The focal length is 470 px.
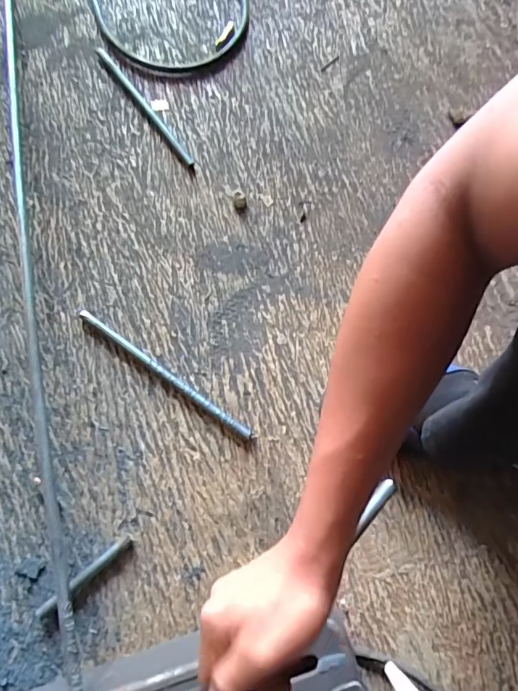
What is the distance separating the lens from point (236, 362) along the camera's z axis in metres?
0.57

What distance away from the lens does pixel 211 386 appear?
1.833 ft

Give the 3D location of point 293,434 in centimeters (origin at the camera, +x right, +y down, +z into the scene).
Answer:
(4.0, 10.3, 54.6)

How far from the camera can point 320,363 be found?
1.878 ft

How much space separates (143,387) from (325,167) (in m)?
0.39

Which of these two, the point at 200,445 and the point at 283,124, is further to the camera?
the point at 283,124

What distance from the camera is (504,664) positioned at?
47.9 cm

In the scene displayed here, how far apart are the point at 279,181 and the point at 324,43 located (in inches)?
10.07

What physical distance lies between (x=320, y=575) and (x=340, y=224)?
46.0 cm

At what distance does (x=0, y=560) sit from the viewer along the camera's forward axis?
1.637 ft

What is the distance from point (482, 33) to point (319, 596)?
82.4 centimetres

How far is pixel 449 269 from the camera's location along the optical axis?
25.1cm

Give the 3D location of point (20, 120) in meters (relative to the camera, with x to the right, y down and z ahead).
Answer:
(-0.330, -0.310, 0.654)

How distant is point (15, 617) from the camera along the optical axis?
48.2 centimetres

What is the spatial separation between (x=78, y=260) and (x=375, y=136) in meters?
0.44

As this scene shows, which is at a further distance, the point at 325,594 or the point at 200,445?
the point at 200,445

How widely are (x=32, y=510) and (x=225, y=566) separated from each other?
8.55 inches

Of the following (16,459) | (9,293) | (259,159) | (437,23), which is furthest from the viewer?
(437,23)

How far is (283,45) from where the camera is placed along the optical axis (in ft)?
2.35

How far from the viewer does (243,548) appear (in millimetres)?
505

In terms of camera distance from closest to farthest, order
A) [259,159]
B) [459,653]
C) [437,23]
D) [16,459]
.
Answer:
[459,653]
[16,459]
[259,159]
[437,23]

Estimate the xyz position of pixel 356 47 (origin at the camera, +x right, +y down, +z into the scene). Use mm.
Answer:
(147, -446, 711)

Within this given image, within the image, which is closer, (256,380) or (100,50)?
(256,380)
